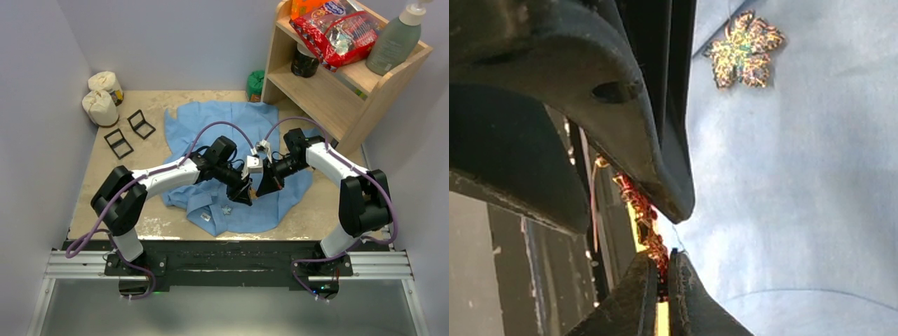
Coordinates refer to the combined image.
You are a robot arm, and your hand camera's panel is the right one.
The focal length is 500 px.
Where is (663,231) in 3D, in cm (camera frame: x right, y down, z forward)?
(-0.6, 3.7, 28.6)

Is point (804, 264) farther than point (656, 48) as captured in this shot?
Yes

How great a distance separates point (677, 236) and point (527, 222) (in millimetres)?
151

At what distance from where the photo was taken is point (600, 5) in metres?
0.084

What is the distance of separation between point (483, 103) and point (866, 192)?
16.0 centimetres

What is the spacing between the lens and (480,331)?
41.0 cm

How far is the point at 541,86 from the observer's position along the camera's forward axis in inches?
3.28

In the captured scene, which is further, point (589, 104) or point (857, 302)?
point (857, 302)

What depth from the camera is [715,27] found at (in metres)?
0.260

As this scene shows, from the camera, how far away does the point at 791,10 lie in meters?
0.242

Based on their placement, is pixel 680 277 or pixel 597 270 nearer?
pixel 680 277

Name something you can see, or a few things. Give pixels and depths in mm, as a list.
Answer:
- rumpled light-blue cloth button-up shirt [887,170]: 210 mm

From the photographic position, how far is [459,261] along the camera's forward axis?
0.435 metres

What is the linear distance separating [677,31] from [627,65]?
0.180 feet

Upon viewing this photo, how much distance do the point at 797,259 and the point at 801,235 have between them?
0.039ft

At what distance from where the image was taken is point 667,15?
0.122 m

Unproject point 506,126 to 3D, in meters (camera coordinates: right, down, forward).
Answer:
(-0.046, -0.011, 0.138)

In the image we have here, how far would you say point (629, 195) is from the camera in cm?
13.5
